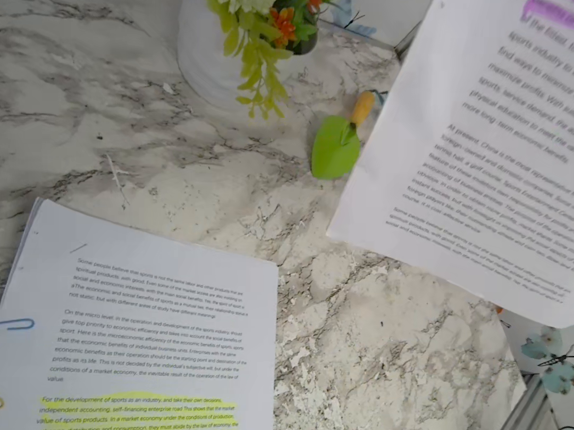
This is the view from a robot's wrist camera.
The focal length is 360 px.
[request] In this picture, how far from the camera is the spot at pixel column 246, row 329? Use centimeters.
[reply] about 36.2 cm
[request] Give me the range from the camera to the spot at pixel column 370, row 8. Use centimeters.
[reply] about 68.6 cm
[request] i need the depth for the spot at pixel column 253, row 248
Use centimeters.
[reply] about 40.3 cm
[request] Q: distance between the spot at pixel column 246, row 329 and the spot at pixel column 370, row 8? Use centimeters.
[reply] about 59.8 cm
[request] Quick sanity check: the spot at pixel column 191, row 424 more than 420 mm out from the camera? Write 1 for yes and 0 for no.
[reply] 0
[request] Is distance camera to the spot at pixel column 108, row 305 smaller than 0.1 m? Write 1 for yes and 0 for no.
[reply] 0
